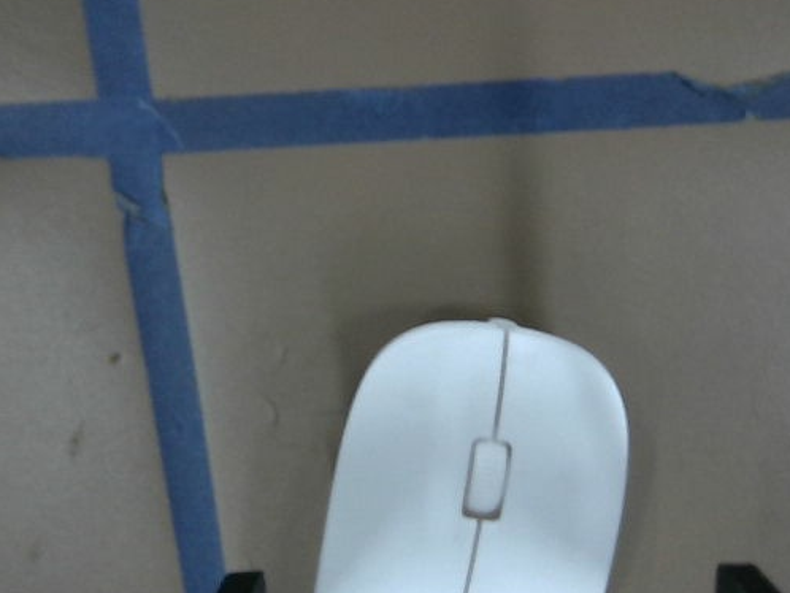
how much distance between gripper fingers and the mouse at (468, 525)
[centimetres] 2.4
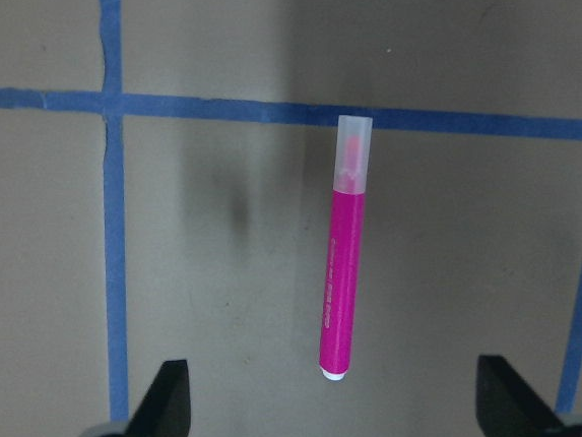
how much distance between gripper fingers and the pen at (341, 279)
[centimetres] 6.2
